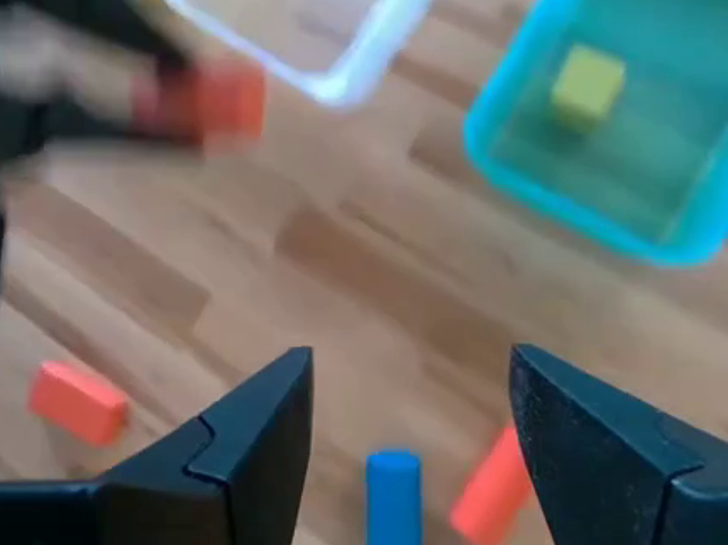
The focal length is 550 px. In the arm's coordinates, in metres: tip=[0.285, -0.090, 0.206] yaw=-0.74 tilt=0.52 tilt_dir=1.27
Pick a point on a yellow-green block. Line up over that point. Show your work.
Yellow-green block: pixel (584, 85)
Going straight down, the gripper lands at: (473, 345)
Error right in the image ~ 0.062 m
Error up in the image ~ 0.139 m
Image right, in the arm's axes = (cos(yaw), sin(yaw)) = (cos(-0.74), sin(-0.74)) = (0.738, -0.674)
Image up, in the arm's axes = (-sin(yaw), cos(yaw)) = (0.674, 0.738)
Move = error right * image right + error up * image up = 0.062 * (0.738, -0.674) + 0.139 * (0.674, 0.738) = (0.139, 0.061) m
Target = tip + move = (0.285, -0.090) + (0.139, 0.061) = (0.424, -0.029) m
Distance to move = sqrt(0.139**2 + 0.061**2) = 0.152 m
Lined up before moving (within 0.02 m)? 0.152 >= 0.02, so no
